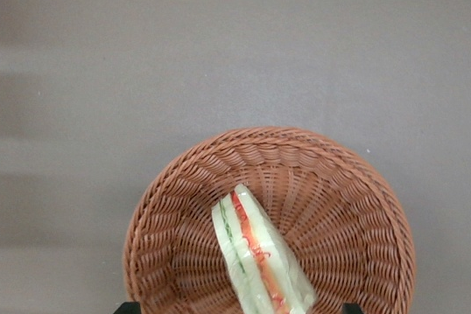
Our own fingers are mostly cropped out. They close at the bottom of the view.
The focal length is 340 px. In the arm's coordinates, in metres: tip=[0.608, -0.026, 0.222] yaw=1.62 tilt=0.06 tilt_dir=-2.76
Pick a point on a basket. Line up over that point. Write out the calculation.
Basket: at (338, 214)
Where the gripper would land: (258, 240)
Offset right in the picture ~ 0.084 m
Offset up in the picture ~ 0.012 m
Picture right, in the arm's axes = (cos(yaw), sin(yaw)) = (cos(1.62), sin(1.62)) = (-0.049, 0.999)
Picture up, in the arm's axes = (-sin(yaw), cos(yaw)) = (-0.999, -0.049)
Move = offset right * picture right + offset up * picture up = 0.084 * (-0.049, 0.999) + 0.012 * (-0.999, -0.049) = (-0.016, 0.083) m
New position = tip + move = (0.608, -0.026) + (-0.016, 0.083) = (0.592, 0.057) m
Length of the move = sqrt((-0.016)**2 + 0.083**2) = 0.085 m
Already lined up (within 0.02 m)? 0.085 >= 0.02, so no
